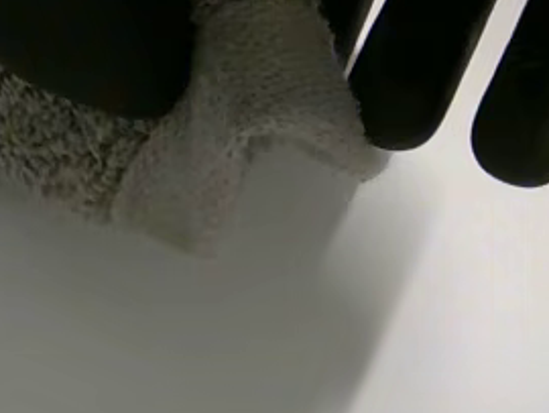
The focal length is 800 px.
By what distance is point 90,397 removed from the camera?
0.451ft

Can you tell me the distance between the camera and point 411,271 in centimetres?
21.8

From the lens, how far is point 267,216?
19.5cm

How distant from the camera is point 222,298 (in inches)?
6.67

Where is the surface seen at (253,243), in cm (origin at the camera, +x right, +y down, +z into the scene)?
(-0.5, 0.8, 18.6)

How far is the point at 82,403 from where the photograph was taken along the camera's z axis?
0.136 metres

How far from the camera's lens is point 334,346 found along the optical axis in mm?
181

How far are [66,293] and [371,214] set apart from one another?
100 millimetres

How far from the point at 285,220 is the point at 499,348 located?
0.071 metres

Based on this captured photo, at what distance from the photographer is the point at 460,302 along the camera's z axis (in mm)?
223

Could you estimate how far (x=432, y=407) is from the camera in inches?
7.43

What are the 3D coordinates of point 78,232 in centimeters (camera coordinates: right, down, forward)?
(-3.8, 0.5, 15.7)

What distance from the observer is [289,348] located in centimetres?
17.2

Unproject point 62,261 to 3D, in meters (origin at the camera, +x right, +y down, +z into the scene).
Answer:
(-0.040, 0.010, 0.151)
